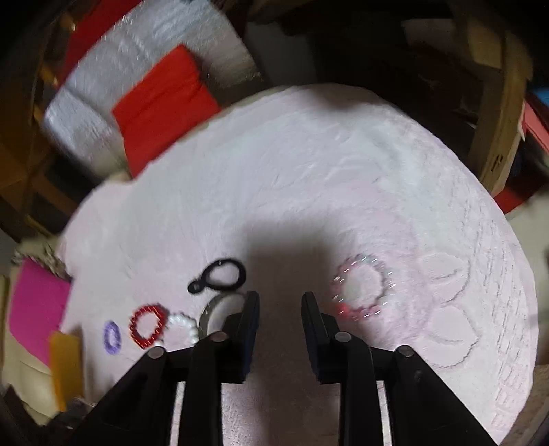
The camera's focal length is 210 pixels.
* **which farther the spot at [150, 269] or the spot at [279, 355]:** The spot at [150, 269]
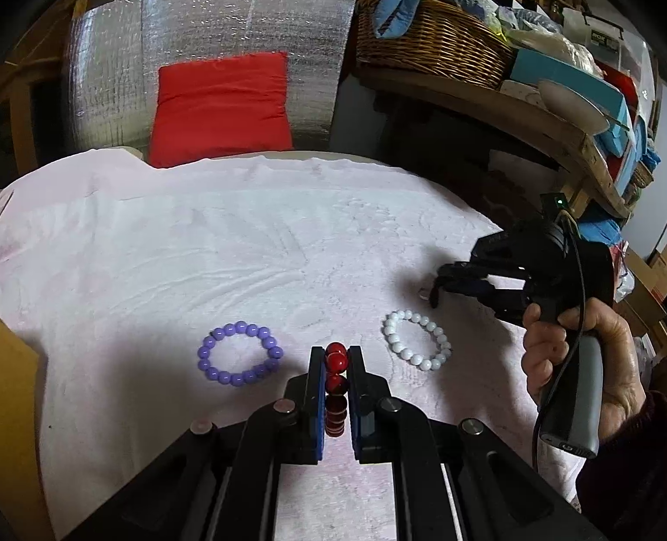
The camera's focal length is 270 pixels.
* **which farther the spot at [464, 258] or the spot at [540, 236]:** The spot at [464, 258]
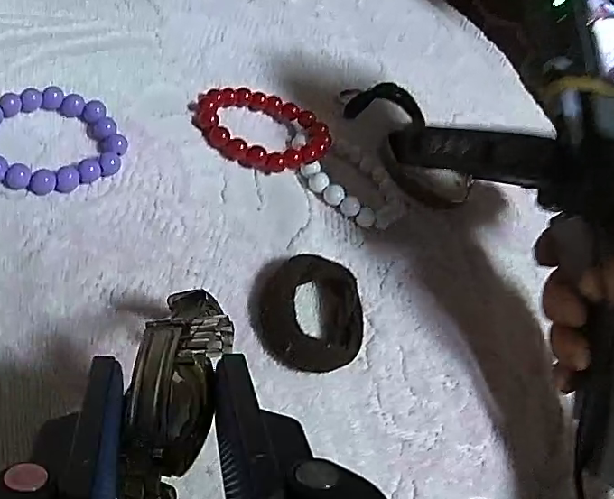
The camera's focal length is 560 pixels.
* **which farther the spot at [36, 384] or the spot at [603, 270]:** The spot at [603, 270]
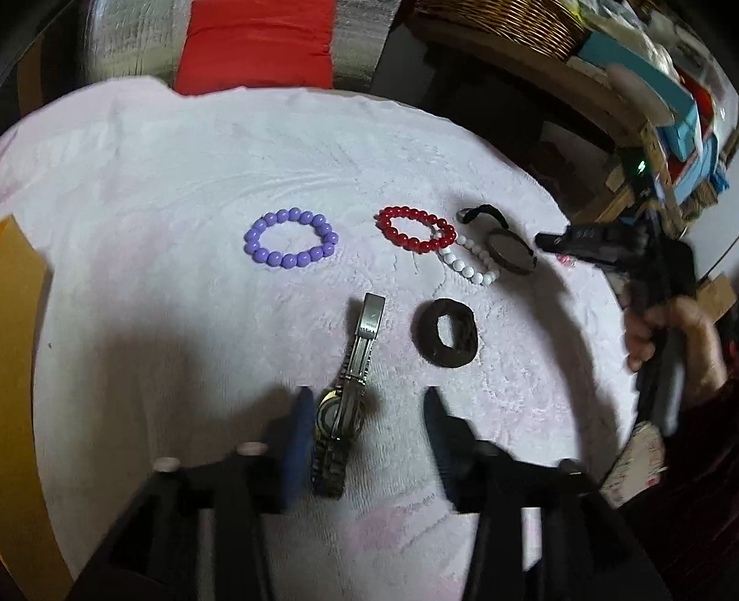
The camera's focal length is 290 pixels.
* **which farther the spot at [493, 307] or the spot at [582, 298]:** The spot at [582, 298]
